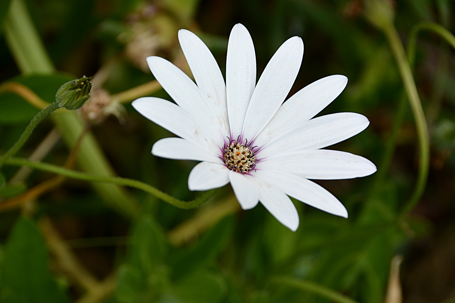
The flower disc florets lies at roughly 161mm from the camera.
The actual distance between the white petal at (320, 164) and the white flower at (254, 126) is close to 22mm.
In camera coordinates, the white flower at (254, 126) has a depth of 156mm.
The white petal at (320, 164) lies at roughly 142mm from the camera.
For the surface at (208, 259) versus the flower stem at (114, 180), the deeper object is the surface at (208, 259).
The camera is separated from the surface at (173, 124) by 131mm.
